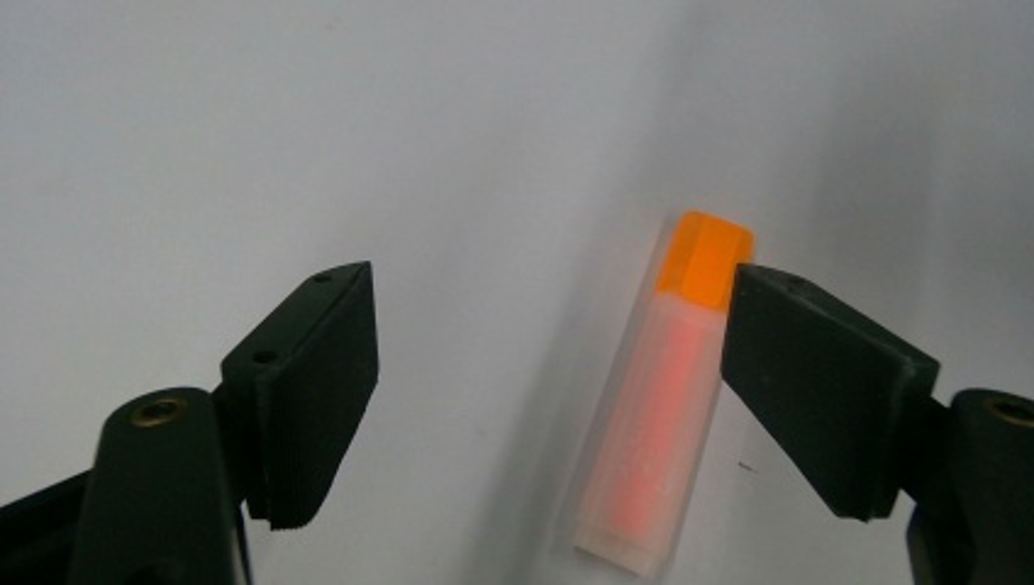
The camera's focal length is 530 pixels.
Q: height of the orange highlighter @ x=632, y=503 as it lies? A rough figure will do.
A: It's 2 centimetres tall.
